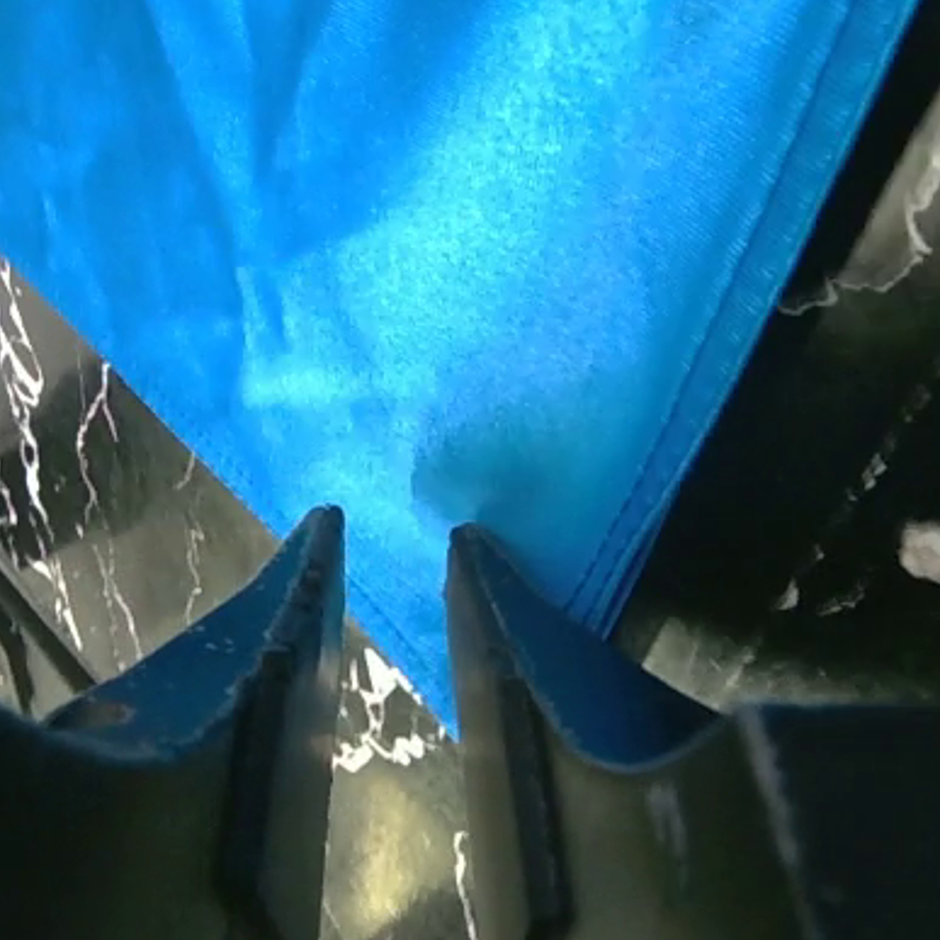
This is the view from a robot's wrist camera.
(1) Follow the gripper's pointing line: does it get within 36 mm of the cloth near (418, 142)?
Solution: no
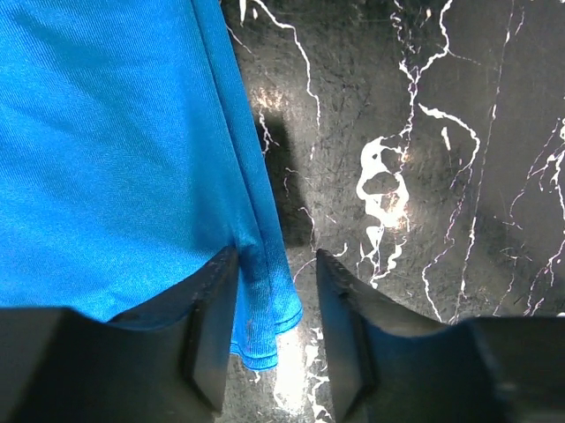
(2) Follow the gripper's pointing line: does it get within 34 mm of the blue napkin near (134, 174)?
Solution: no
